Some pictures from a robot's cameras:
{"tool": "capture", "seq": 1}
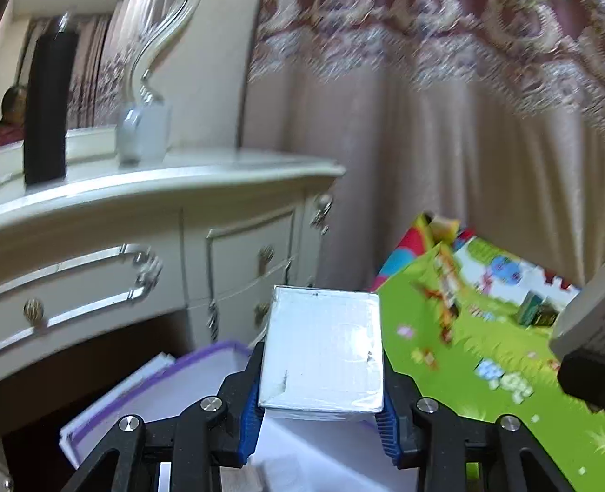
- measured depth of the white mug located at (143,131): 327 millimetres
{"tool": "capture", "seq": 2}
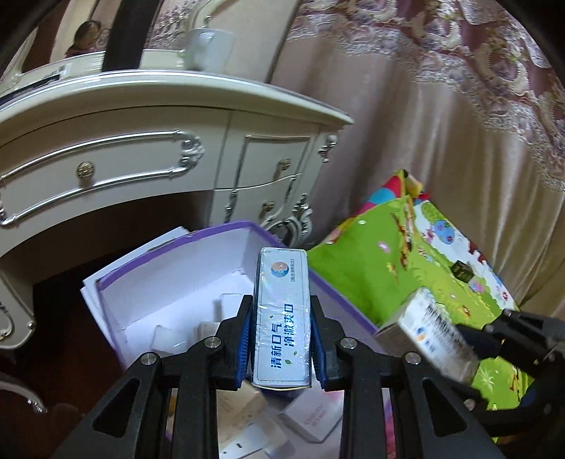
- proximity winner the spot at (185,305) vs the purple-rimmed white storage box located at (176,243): The purple-rimmed white storage box located at (176,243)
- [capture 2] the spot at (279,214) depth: 613 millimetres
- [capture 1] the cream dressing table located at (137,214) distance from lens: 304 millimetres
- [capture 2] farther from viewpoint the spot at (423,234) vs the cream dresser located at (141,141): The spot at (423,234)
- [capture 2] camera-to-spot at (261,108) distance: 298 millimetres
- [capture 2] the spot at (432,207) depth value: 645 millimetres
